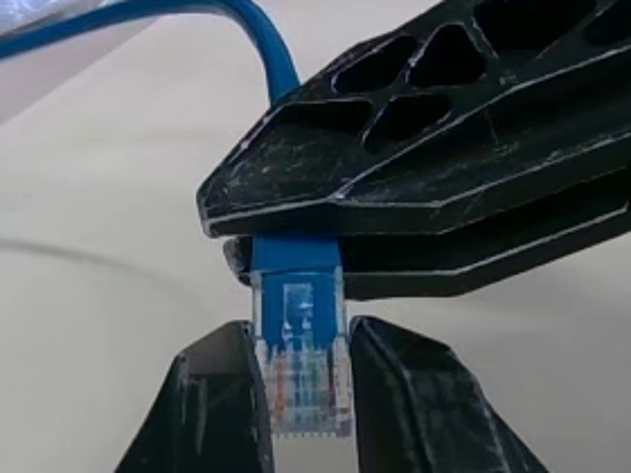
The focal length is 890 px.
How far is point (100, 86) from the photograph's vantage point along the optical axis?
17.33 inches

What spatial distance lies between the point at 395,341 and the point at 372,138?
0.096 feet

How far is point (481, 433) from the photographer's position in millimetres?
73

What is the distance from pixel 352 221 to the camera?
10.3cm

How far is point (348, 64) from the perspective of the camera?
114mm

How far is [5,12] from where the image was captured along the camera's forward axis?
47.7 cm

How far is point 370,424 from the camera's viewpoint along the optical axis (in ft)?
0.277

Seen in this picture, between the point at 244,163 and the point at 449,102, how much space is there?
25 millimetres

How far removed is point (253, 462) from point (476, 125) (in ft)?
0.161

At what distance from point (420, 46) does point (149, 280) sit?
17.5 centimetres

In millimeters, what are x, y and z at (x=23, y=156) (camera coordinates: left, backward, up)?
(122, -366, 34)

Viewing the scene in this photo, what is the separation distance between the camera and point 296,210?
10.2 centimetres

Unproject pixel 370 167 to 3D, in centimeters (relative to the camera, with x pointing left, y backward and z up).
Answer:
(-0.6, -10.2, 0.8)

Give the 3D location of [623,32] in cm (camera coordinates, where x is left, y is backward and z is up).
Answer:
(-3.5, -10.6, 2.3)

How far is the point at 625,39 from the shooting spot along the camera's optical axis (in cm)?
10.0

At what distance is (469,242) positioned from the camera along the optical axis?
10.9cm
